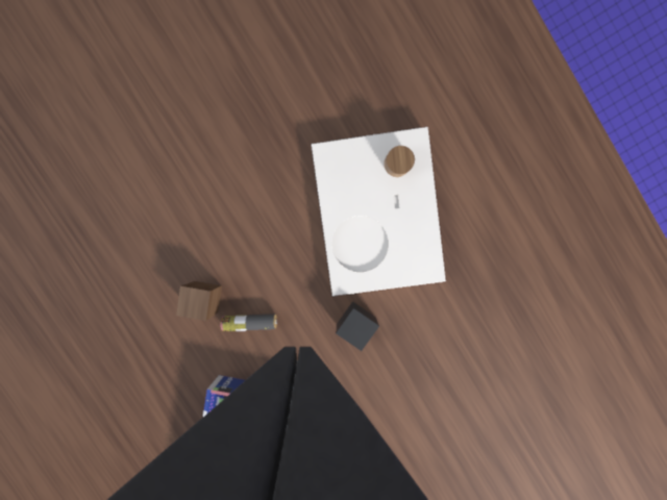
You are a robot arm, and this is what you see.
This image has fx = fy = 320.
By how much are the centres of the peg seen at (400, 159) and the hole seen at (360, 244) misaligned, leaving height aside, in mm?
77 millimeters
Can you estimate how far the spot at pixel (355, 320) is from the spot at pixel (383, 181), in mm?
123 millimeters
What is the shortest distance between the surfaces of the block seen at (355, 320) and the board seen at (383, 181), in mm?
11 millimeters
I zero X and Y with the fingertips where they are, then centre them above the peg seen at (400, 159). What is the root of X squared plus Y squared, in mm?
124 millimeters
